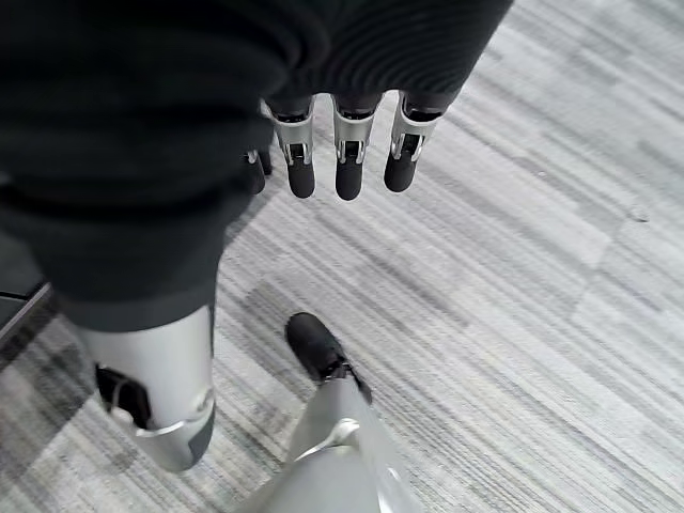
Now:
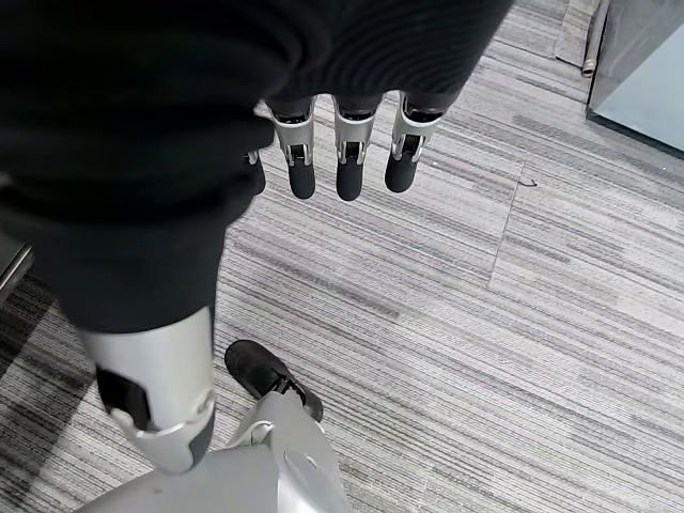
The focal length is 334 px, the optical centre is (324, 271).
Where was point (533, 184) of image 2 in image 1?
[643, 219]
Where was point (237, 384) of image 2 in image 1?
[297, 357]
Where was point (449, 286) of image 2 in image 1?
[527, 308]
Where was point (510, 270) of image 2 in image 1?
[596, 306]
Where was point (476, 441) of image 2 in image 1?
[519, 470]
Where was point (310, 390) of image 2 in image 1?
[363, 379]
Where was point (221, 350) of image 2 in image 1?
[283, 317]
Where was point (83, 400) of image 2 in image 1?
hidden
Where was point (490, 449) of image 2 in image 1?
[531, 481]
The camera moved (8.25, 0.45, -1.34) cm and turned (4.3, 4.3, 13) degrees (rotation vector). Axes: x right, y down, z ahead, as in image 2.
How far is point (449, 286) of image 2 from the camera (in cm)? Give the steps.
In image 1: (527, 308)
Lens distortion: small
Without the rotation = (527, 308) rotated by (-4.3, -4.3, -13) degrees = (501, 289)
Parallax in x = 501 - 449 = 52 px
Pixels from centre = 501 - 324 = 177 px
Depth = (focal length · move right - pixels from centre · move ahead) / parallax = (334 · 8.25 - 177 · (-1.34)) / 52 = (2755.5 - (-237.18)) / 52 = 2992.68 / 52 = 57.6 cm
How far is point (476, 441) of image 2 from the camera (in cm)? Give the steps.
In image 1: (519, 470)
Lens distortion: small
Without the rotation = (519, 470) rotated by (-4.3, -4.3, -13) degrees = (536, 448)
Parallax in x = 536 - 476 = 60 px
Pixels from centre = 536 - 324 = 212 px
Depth = (focal length · move right - pixels from centre · move ahead) / parallax = (334 · 8.25 - 212 · (-1.34)) / 60 = (2755.5 - (-284.08)) / 60 = 3039.58 / 60 = 50.7 cm
